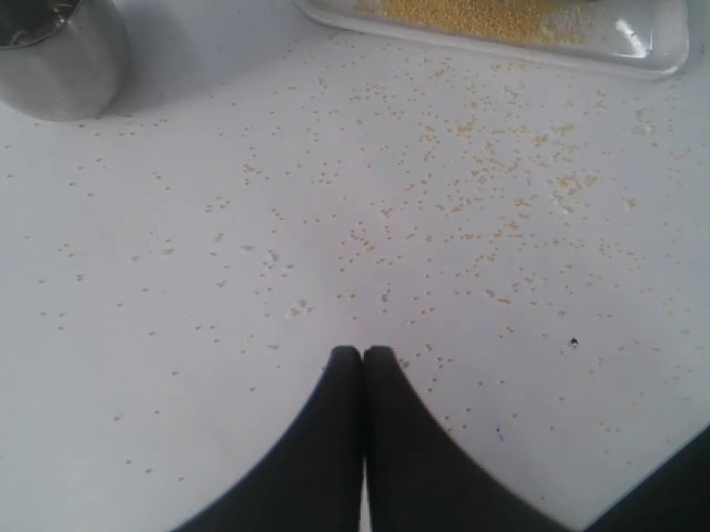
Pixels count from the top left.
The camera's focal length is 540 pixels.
The nearer to the camera, of the point at (366, 118) and the point at (231, 358), is the point at (231, 358).
The camera sees the point at (120, 443) at a depth of 26cm.
The estimated depth of the point at (579, 289) from the camera is 31cm.
The estimated distance from the point at (113, 482) to the point at (589, 507) is 23cm.
The z-distance from the camera to the point at (113, 482) is 25cm.
